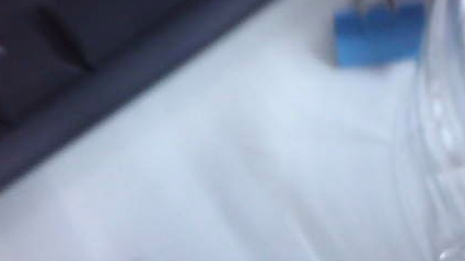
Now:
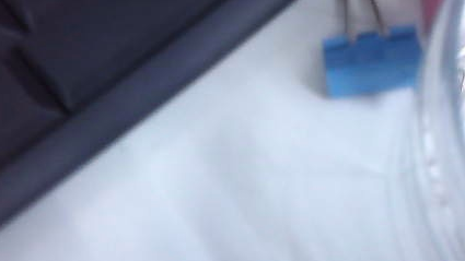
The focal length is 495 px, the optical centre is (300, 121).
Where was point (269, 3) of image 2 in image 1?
out of view
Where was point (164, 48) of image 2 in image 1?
[182, 12]
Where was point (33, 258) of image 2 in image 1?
[47, 211]
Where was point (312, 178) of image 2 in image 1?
[320, 143]
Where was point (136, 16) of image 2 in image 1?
out of view
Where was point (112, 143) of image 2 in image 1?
[128, 104]
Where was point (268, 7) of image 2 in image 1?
out of view
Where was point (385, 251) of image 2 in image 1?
[389, 213]
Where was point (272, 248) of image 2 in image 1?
[280, 207]
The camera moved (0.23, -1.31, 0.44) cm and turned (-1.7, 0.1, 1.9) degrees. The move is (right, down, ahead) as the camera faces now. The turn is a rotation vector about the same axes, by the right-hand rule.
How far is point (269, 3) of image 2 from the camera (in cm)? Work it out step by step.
Match in image 1: out of view, so can't triangulate
Depth by eye: about 13.5 cm
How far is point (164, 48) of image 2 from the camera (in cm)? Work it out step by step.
Match in image 1: (182, 12)
Lens distortion: small
Corrected for the turn = (182, 12) rotated by (1.7, -0.1, -1.9) degrees = (176, 0)
Shift in y = 0 - 48 = -48 px
Pixels from centre = 0 - 121 = -121 px
Depth = (focal length * move down - pixels from centre * move ahead) / shift = (495 * (-1.31) - (-121) * 0.44) / (-48) = (-648.45 - (-53.24)) / (-48) = -595.21 / (-48) = 12.4 cm
